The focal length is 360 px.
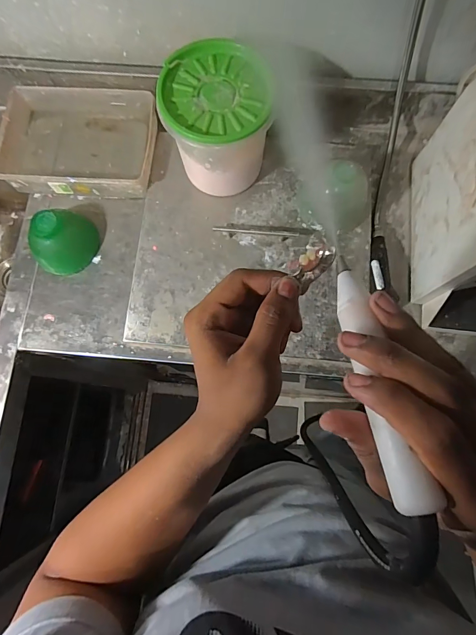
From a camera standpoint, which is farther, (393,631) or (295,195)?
(295,195)

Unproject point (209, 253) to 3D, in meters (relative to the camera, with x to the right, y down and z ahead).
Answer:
(-0.051, -0.115, 0.652)

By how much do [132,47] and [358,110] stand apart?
423 mm

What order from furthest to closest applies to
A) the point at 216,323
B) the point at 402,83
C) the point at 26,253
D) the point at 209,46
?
1. the point at 26,253
2. the point at 402,83
3. the point at 209,46
4. the point at 216,323

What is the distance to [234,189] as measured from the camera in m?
0.66

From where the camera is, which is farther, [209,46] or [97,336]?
[97,336]

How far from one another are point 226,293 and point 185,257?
41.4 centimetres

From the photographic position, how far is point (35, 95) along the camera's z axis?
2.250 feet

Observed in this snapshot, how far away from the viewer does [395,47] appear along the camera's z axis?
0.60 metres

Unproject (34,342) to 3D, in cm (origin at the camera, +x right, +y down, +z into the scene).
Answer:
(-35.8, 4.5, 63.8)

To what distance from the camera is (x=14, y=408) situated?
642 mm

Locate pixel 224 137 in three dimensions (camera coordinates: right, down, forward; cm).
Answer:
(-2.0, -25.9, 52.2)

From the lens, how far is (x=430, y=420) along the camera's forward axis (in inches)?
6.47

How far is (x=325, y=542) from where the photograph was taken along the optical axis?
0.33m

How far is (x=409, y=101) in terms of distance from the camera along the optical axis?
64.4 cm

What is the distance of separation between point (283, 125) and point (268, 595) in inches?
27.89

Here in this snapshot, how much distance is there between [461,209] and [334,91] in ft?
1.06

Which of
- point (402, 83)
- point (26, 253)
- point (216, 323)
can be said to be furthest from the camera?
point (26, 253)

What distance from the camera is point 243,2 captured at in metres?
0.57

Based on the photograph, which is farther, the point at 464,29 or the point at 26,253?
the point at 26,253

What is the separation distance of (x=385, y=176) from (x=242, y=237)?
300 mm

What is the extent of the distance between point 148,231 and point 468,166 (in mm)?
510

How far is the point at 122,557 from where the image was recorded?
1.001ft
